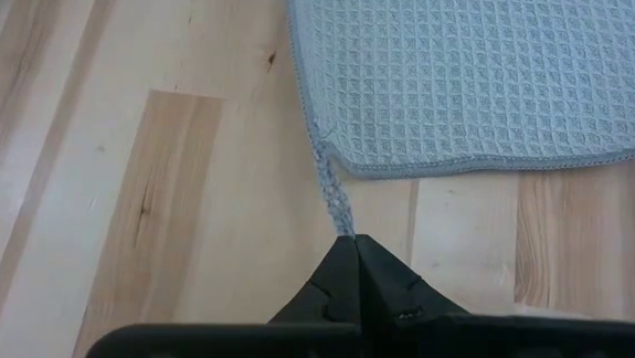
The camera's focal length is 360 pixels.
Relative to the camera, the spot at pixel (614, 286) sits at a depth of 0.145 m.
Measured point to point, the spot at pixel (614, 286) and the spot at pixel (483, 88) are 0.099 m apart.
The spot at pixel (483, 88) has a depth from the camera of 0.166 m.
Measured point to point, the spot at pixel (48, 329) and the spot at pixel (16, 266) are 0.032 m apart.
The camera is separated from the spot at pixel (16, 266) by 0.153 m.
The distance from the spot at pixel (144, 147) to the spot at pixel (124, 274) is 0.058 m.
